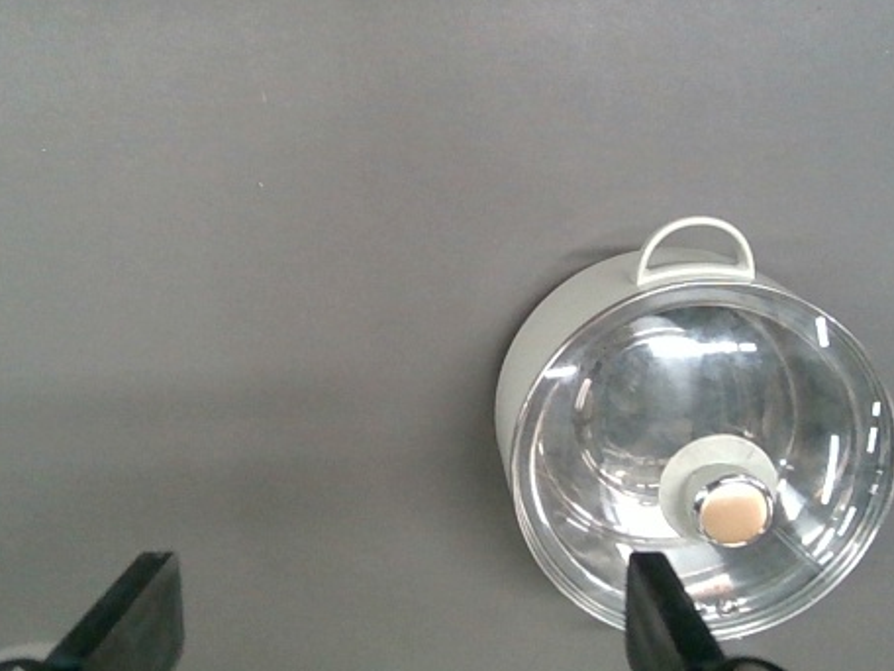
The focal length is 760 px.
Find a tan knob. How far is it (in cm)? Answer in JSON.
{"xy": [732, 513], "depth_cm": 41.8}
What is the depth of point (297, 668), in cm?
66.0
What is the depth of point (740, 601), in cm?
48.9
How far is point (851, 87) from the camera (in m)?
0.55
